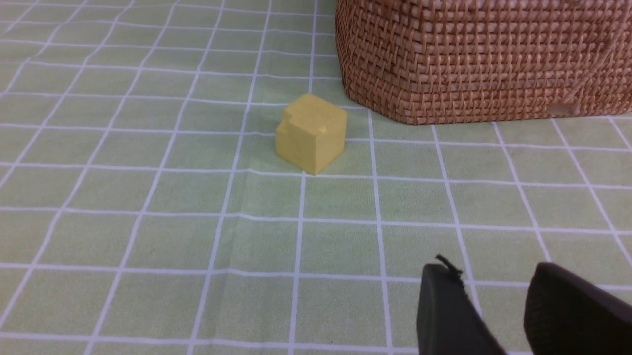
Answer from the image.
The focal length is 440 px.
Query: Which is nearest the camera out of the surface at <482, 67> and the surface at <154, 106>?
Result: The surface at <482, 67>.
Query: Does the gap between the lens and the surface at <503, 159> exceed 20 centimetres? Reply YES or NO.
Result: YES.
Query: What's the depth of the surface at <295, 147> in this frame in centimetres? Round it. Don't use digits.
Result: Twenty-nine centimetres.
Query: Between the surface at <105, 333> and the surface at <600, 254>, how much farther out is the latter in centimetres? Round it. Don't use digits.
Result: Five centimetres.
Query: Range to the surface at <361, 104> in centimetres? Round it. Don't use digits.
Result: Thirty-five centimetres.
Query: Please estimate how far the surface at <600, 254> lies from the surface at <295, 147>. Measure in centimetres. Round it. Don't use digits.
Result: Nineteen centimetres.
